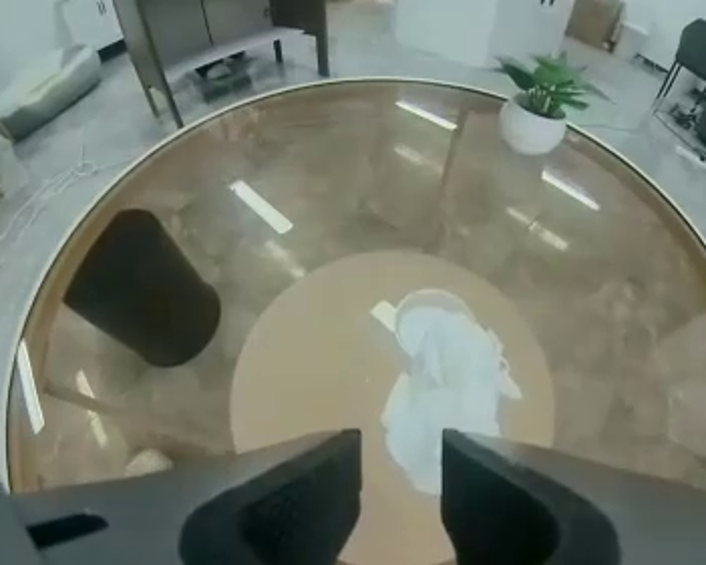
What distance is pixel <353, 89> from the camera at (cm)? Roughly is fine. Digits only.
33
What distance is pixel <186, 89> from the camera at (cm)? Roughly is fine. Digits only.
139
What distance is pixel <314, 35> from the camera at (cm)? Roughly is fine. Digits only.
118
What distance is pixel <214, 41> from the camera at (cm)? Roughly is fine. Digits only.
120
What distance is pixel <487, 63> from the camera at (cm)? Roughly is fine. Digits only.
138
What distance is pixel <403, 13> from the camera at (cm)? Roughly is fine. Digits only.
150
